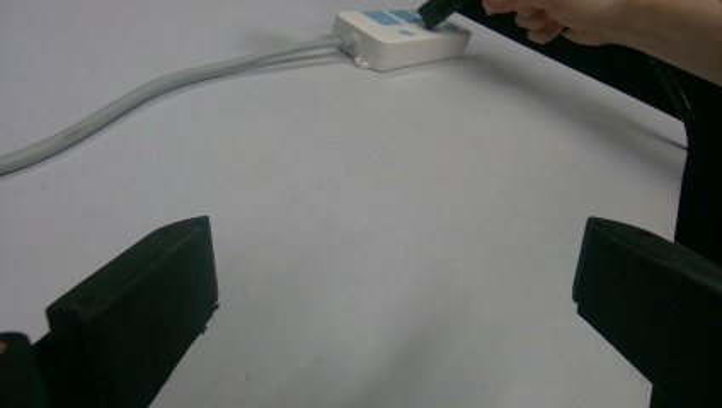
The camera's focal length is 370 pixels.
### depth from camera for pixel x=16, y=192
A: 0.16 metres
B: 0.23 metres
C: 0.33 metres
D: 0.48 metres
A

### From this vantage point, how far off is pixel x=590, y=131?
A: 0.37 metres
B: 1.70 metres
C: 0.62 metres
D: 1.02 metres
A

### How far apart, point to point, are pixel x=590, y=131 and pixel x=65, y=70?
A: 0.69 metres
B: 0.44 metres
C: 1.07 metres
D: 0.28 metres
B

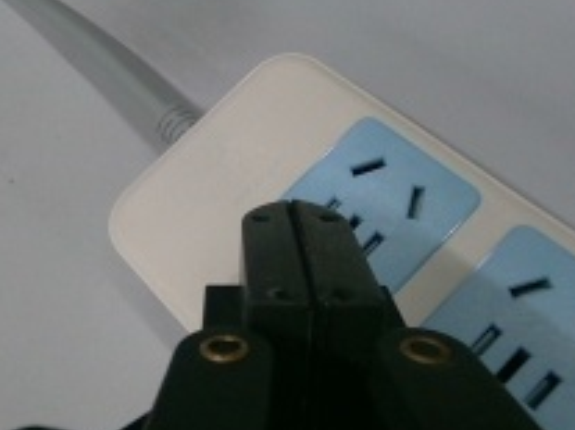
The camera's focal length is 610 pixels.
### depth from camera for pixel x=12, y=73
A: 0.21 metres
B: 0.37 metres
A

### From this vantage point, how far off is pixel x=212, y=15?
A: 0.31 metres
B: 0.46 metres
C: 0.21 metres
C

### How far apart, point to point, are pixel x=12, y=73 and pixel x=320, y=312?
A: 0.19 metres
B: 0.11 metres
A

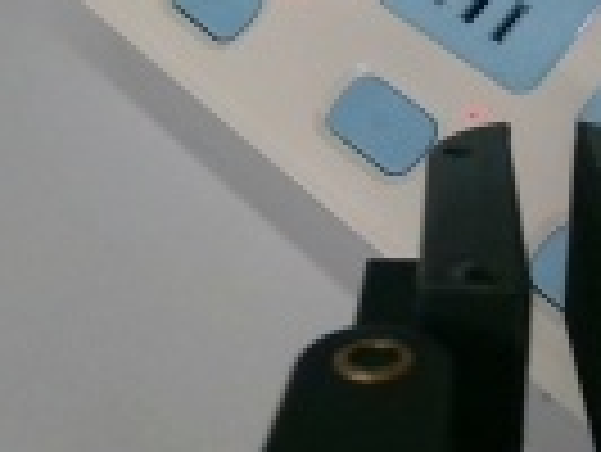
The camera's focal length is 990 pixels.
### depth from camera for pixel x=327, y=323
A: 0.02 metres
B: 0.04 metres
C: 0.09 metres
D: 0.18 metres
D

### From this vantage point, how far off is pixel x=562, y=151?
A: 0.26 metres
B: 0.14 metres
B

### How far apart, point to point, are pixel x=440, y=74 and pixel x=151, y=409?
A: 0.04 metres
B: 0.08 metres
B

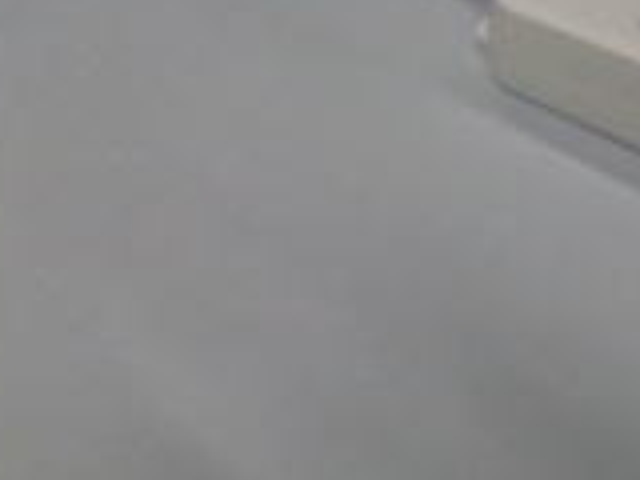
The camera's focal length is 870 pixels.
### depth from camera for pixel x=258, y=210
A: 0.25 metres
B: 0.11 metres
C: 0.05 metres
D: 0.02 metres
A

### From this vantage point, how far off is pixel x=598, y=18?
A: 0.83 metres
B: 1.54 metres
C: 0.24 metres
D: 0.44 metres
C

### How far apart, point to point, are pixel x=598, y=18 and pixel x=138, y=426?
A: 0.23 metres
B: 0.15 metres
B

